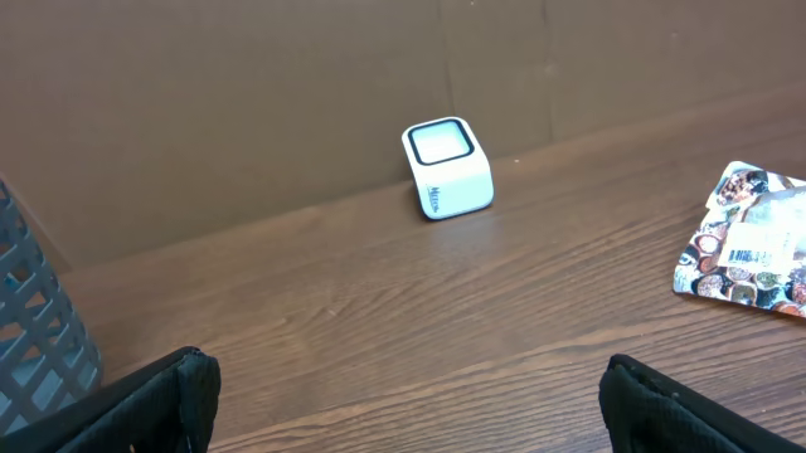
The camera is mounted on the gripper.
(1) how far is the printed card at (749,239) in front of gripper along the direction its pointing
[cm]
Solution: 20.3 centimetres
(2) Is the printed card at (749,239) located on the left relative to the gripper in this image? (Y/N)
Solution: N
